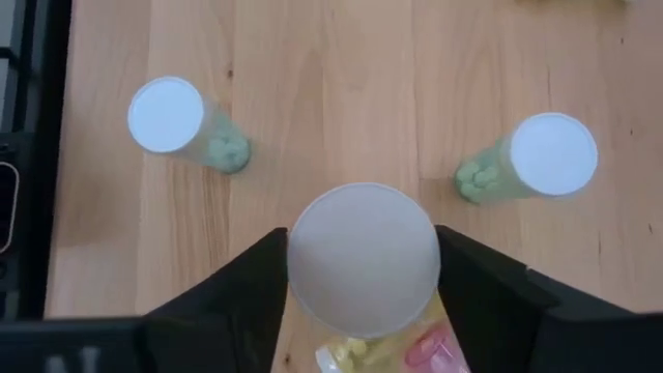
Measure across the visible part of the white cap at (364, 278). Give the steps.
True size ≈ 4.4 cm
Edge pixels: (364, 183), (364, 337)
Size in pixels = 337 - 183 = 154 px
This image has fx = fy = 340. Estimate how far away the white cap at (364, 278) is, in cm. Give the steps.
Depth = focal length * true size / size in pixels = 340 * 4.4 / 154 = 9.7 cm
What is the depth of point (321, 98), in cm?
17.3
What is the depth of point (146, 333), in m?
0.033
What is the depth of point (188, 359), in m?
0.040
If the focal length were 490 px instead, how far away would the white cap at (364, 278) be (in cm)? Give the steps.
Depth = focal length * true size / size in pixels = 490 * 4.4 / 154 = 14.0 cm
